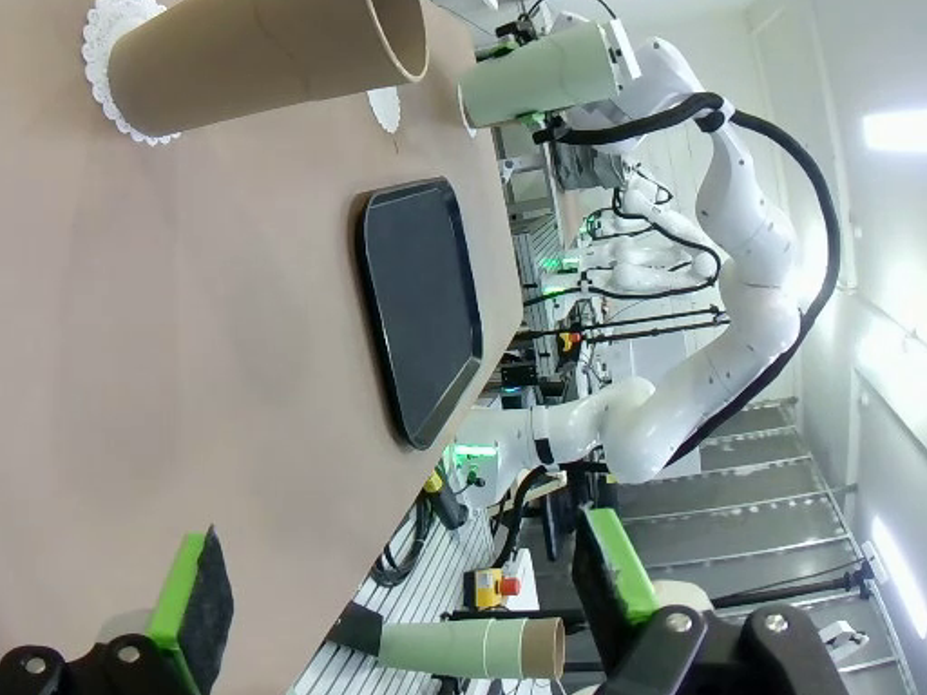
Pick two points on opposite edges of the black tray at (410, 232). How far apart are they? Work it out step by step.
Actual span ~ 26.1 cm
Edges: (399, 188), (445, 420)
Span in pixels = sqrt((445 - 399)**2 + (420 - 188)**2) = 237 px
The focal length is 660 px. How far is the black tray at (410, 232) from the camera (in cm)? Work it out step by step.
Distance = focal length * actual span / span in pixels = 660 * 26.1 / 237 = 72.7 cm
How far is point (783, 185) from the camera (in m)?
3.705
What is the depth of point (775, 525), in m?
3.974
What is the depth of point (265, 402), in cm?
42.7
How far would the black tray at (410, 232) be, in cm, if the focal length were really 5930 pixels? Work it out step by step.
Distance = focal length * actual span / span in pixels = 5930 * 26.1 / 237 = 653.1 cm
